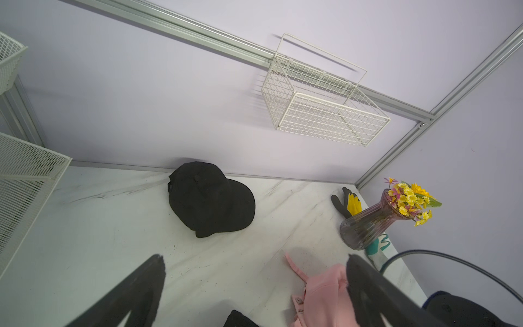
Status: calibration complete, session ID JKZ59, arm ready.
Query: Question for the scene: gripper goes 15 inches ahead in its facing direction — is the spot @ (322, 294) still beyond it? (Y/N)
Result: N
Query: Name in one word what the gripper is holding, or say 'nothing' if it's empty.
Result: Nothing
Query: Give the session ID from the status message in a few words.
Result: Session ID JKZ59
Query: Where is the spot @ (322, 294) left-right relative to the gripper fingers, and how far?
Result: 5.8 inches right
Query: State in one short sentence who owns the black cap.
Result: I can't tell from the photo who owns the black cap.
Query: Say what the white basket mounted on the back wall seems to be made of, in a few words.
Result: White-coated metal wire
